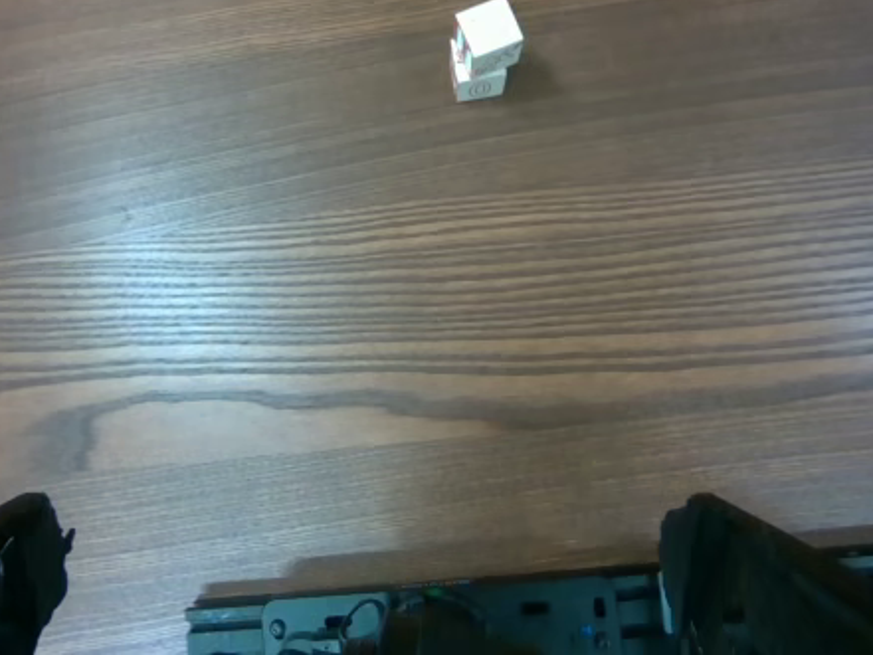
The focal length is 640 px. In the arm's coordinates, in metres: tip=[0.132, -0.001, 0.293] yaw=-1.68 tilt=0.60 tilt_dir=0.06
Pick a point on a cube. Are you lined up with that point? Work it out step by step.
Cube: at (485, 32)
Where the gripper would land if lowered vertically: (430, 422)
Offset right in the image ≈ 0.034 m
Offset up in the image ≈ 0.220 m
Image right, in the arm's axes = (cos(yaw), sin(yaw)) = (cos(-1.68), sin(-1.68)) = (-0.109, -0.994)
Image up, in the arm's axes = (-sin(yaw), cos(yaw)) = (0.994, -0.109)
Move = offset right × image right + offset up × image up = 0.034 × (-0.109, -0.994) + 0.220 × (0.994, -0.109) = (0.215, -0.058) m
Goal = tip + move = (0.132, -0.001) + (0.215, -0.058) = (0.347, -0.059) m
Distance to move = √(0.215² + (-0.058)²) = 0.223 m
Lined up (within 0.02 m)? 0.223 ≥ 0.02, so no
